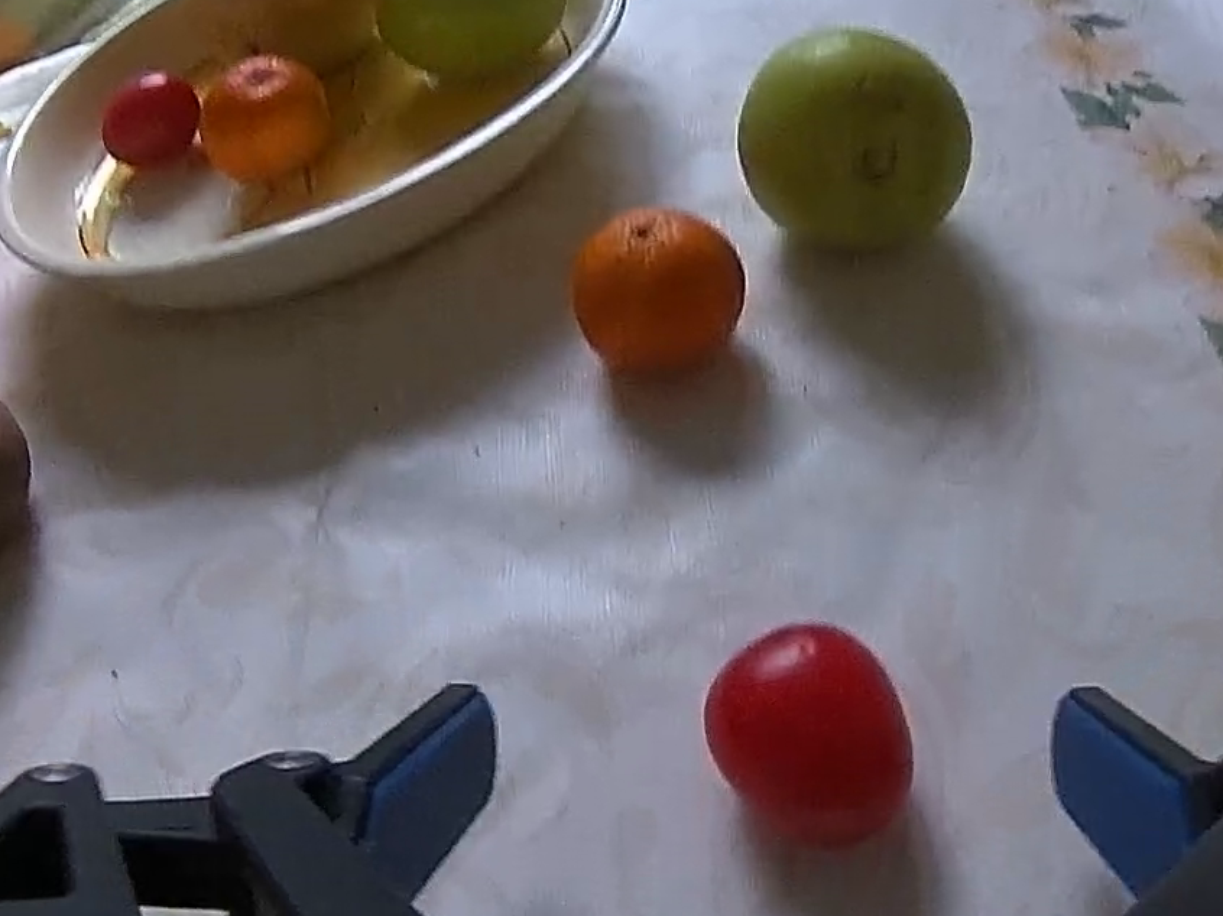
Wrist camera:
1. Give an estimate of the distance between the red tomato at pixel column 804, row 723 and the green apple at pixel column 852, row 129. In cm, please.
13.8
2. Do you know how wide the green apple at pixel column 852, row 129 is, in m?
0.051
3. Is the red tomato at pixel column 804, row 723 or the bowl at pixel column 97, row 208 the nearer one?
red tomato
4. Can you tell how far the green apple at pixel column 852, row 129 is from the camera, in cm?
22.2
